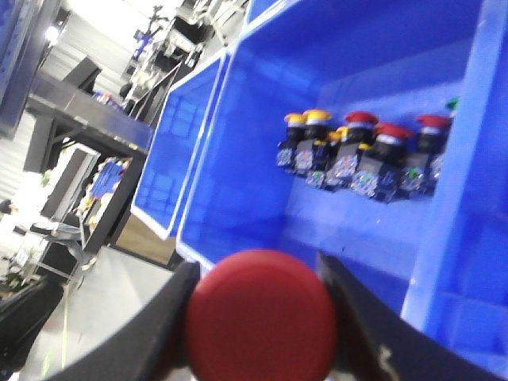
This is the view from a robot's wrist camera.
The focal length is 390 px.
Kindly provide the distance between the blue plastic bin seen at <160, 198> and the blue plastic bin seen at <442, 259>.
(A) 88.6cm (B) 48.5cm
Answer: A
